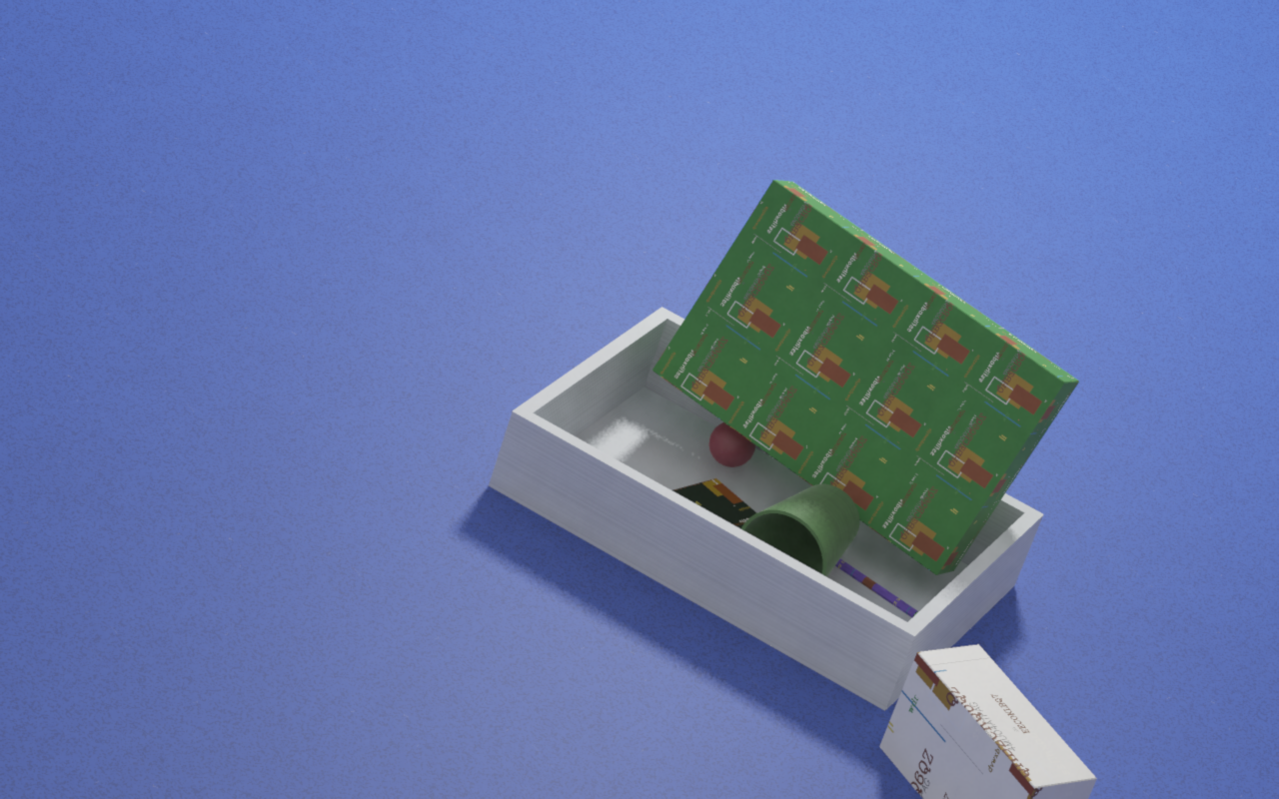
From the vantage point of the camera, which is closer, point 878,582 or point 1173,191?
point 878,582

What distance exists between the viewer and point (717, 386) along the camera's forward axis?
3325mm

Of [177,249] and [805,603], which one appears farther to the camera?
[177,249]

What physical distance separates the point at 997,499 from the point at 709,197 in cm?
61.1

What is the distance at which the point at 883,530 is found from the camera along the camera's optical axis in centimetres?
327.8

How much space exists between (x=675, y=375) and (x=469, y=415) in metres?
0.177

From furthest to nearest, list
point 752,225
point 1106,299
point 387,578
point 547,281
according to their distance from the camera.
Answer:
point 1106,299
point 547,281
point 752,225
point 387,578

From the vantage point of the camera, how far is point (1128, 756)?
10.436ft

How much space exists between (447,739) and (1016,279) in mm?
1073

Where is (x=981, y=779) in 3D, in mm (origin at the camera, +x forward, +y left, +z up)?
(2988, -258, -287)

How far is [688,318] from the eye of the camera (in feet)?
10.934

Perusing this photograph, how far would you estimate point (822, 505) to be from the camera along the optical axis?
10.562ft

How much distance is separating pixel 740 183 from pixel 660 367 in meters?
0.517

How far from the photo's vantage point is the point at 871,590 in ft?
10.739

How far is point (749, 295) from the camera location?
10.871ft

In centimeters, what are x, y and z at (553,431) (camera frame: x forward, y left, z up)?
(320.1, 7.0, -2.6)

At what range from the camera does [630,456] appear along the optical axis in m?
3.341
